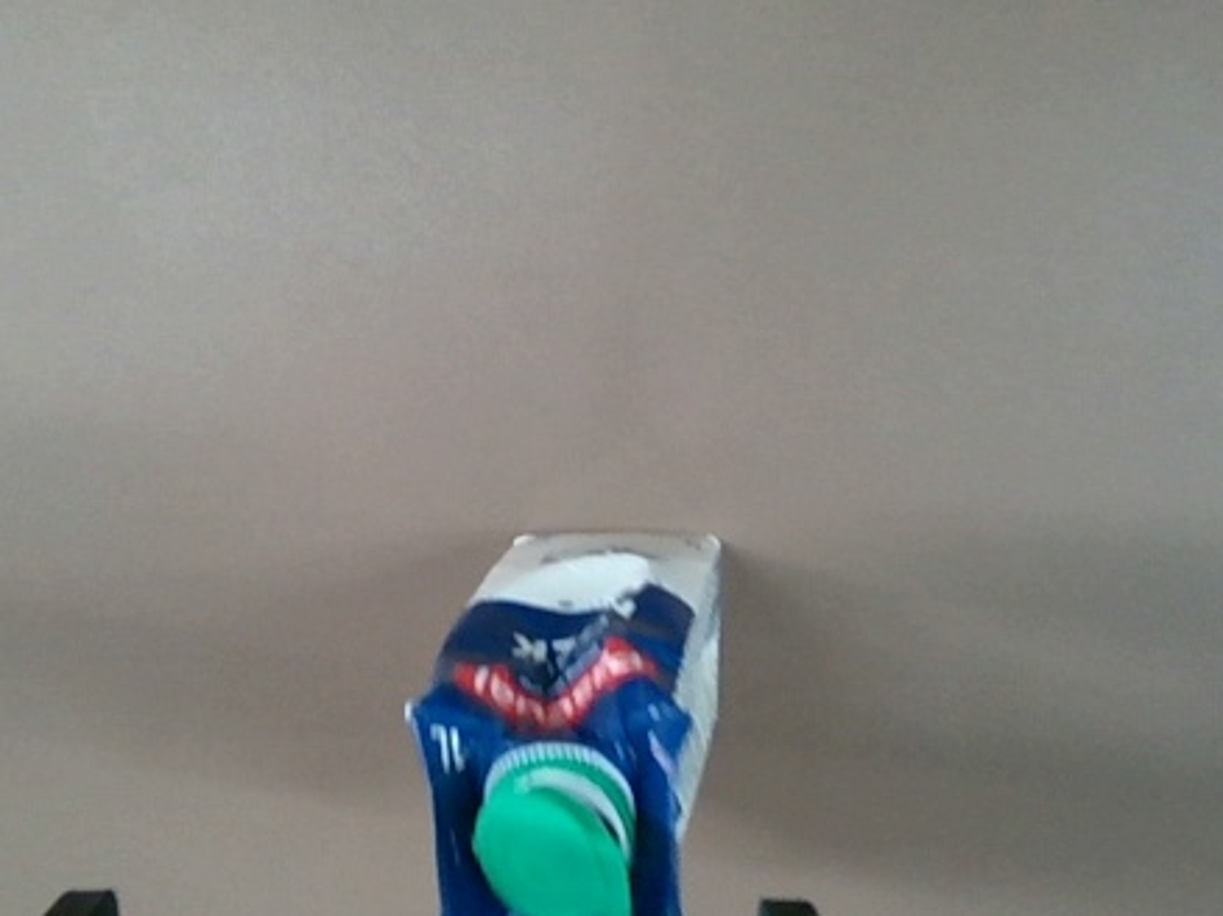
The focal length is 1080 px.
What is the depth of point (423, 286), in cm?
39.3
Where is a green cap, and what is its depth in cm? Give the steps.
Position in the image: (559, 819)
Edge pixels: (476, 833), (632, 842)
Span in the image = √((632 − 476)² + (842 − 833)²) = 156 px
Actual span ≈ 3.0 cm
Depth = focal length × actual span / span in the image = 1080 × 3.0 / 156 = 20.8 cm
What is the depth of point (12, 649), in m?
0.457
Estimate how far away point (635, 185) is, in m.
0.372
